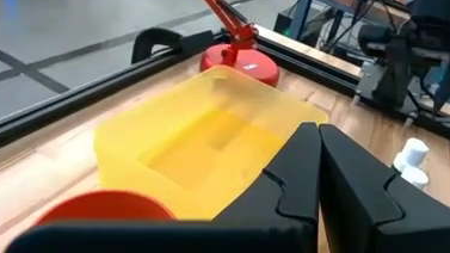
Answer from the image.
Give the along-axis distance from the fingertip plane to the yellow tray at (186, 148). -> ~34.1cm.
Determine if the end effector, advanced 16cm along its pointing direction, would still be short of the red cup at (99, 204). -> No.
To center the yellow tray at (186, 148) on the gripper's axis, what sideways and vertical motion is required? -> Left by 13.2cm and down by 19.6cm.
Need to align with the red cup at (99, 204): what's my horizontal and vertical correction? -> Left by 12.9cm and down by 10.7cm.
